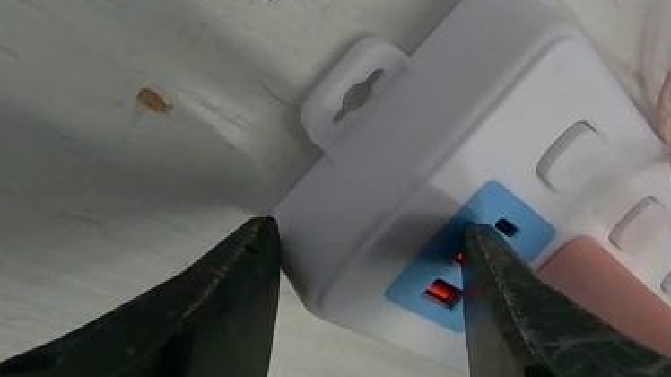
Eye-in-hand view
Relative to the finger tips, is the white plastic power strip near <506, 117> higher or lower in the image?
Higher
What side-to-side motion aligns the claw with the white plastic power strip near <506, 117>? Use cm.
Right 2.7 cm
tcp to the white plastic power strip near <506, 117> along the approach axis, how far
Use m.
Roughly 0.011 m
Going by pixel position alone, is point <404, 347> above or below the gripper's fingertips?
Below
